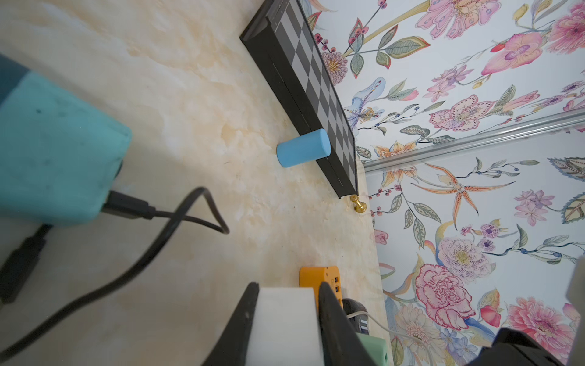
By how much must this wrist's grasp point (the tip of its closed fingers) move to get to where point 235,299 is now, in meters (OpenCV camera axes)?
(-0.040, 0.032, 0.055)

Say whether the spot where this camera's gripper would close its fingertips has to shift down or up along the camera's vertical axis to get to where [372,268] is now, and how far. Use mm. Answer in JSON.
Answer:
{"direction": "down", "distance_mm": 177}

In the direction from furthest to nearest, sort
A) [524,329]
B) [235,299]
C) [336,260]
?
1. [524,329]
2. [336,260]
3. [235,299]

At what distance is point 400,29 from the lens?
384 mm

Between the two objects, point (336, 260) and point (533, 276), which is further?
point (533, 276)

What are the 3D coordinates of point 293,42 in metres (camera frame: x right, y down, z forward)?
(0.005, -0.162, 0.260)

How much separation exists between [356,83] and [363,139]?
24.0cm

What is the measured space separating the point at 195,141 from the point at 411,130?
2.252 feet

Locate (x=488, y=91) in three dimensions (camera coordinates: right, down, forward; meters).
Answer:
(0.501, -0.204, 0.515)

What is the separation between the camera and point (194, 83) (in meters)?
0.158

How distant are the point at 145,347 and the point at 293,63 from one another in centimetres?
26.2

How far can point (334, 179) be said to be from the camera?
379mm

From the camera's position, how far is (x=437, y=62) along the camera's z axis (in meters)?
0.443

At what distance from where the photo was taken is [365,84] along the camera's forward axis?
494 mm

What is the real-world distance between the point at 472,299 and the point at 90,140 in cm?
83.0

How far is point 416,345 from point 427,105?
2.095 ft

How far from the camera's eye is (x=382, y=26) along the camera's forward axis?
14.88 inches

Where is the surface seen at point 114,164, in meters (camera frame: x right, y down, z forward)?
(-0.068, -0.005, 0.080)

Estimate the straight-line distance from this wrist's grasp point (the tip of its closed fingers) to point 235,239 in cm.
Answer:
8.0

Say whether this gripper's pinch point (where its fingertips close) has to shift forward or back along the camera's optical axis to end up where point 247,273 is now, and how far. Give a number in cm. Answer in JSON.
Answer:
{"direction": "forward", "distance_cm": 7.0}

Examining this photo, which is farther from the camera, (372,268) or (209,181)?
(372,268)

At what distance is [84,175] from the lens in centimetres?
7.1

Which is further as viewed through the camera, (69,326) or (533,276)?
(533,276)

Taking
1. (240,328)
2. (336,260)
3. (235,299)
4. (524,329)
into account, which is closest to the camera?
(240,328)

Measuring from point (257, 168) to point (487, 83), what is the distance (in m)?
0.618

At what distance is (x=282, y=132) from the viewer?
269 mm

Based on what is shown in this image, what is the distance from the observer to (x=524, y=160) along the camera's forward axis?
610mm
